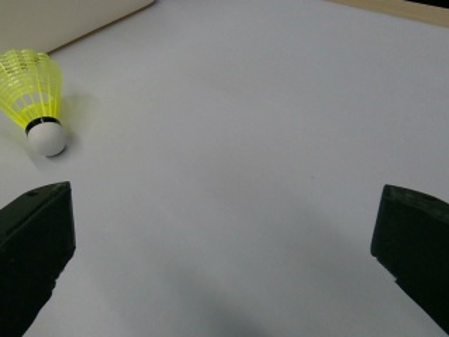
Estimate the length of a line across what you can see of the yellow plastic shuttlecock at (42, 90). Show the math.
Real size ≈ 5.6 cm
Edge pixels: (10, 118), (61, 74)
Size in pixels = √((61 - 10)² + (118 - 74)²) = 67 px
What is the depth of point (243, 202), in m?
0.189
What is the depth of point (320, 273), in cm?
15.6
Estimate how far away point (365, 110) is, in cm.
23.0
